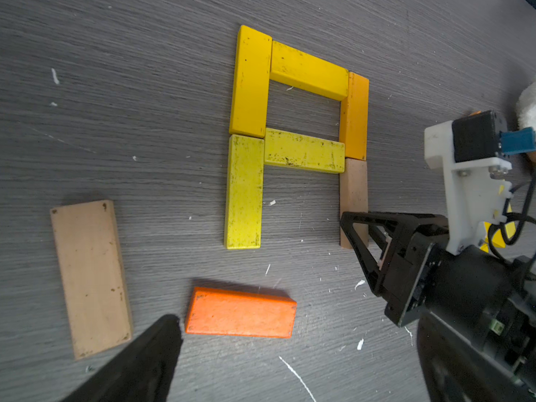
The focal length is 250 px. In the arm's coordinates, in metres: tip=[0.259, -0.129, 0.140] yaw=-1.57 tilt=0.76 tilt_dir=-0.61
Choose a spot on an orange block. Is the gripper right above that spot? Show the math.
Orange block: pixel (225, 312)
Spot straight below the gripper: (220, 274)
Error right in the image: about 0.002 m
Error up in the image: about -0.025 m
Image right, in the arm's axes = (cos(yaw), sin(yaw)) = (cos(-1.57), sin(-1.57)) = (0.001, -1.000)
Image up, in the arm's axes = (-sin(yaw), cos(yaw)) = (1.000, 0.001)
Move = error right * image right + error up * image up = 0.002 * (0.001, -1.000) + (-0.025) * (1.000, 0.001) = (-0.025, -0.002) m
Goal = tip + move = (0.259, -0.129) + (-0.025, -0.002) = (0.234, -0.131) m
Length of the move = sqrt((-0.025)^2 + (-0.002)^2) = 0.025 m
Lined up (within 0.02 m)? 0.025 >= 0.02, so no
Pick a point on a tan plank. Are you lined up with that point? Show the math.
Tan plank: pixel (84, 224)
Spot straight below the gripper: (220, 274)
Error right in the image: about -0.089 m
Error up in the image: about 0.039 m
Image right, in the arm's axes = (cos(yaw), sin(yaw)) = (cos(-1.57), sin(-1.57)) = (0.001, -1.000)
Image up, in the arm's axes = (-sin(yaw), cos(yaw)) = (1.000, 0.001)
Move = error right * image right + error up * image up = -0.089 * (0.001, -1.000) + 0.039 * (1.000, 0.001) = (0.039, 0.089) m
Goal = tip + move = (0.259, -0.129) + (0.039, 0.089) = (0.298, -0.040) m
Length of the move = sqrt(0.039^2 + 0.089^2) = 0.097 m
Lined up (within 0.02 m)? 0.097 >= 0.02, so no
